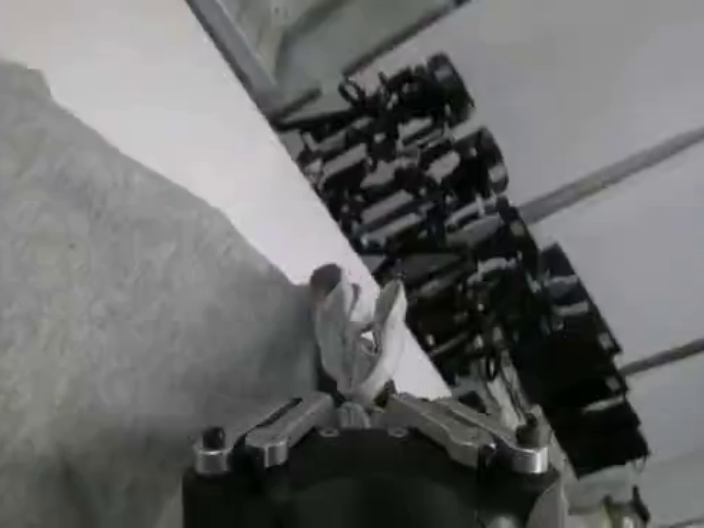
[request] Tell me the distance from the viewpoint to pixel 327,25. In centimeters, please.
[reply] 102
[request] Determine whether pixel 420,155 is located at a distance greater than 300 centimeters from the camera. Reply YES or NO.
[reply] NO
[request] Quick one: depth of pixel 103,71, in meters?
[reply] 0.30
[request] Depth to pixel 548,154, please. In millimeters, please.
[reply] 1759
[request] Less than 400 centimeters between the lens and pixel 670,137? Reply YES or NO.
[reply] YES
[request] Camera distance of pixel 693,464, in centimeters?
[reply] 305
